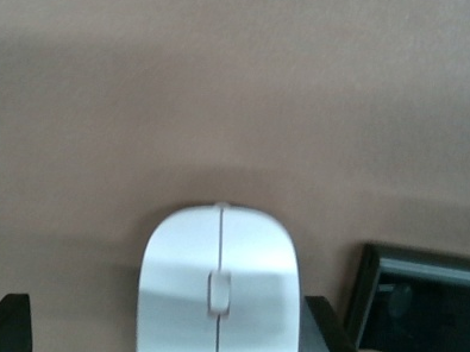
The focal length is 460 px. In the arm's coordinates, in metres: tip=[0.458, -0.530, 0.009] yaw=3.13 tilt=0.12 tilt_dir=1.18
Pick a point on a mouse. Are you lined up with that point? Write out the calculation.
Mouse: pixel (219, 280)
Going straight down, the gripper lands at: (166, 323)
Offset right in the image ≈ 0.019 m
Offset up in the image ≈ 0.019 m
Image right, in the arm's axes = (cos(yaw), sin(yaw)) = (cos(3.13), sin(3.13)) = (-1.000, 0.012)
Image up, in the arm's axes = (-sin(yaw), cos(yaw)) = (-0.012, -1.000)
Move = offset right × image right + offset up × image up = 0.019 × (-1.000, 0.012) + 0.019 × (-0.012, -1.000) = (-0.019, -0.019) m
New position = tip + move = (0.458, -0.530) + (-0.019, -0.019) = (0.439, -0.549) m
Distance to move = √((-0.019)² + (-0.019)²) = 0.027 m
Lined up (within 0.02 m)? 0.027 ≥ 0.02, so no
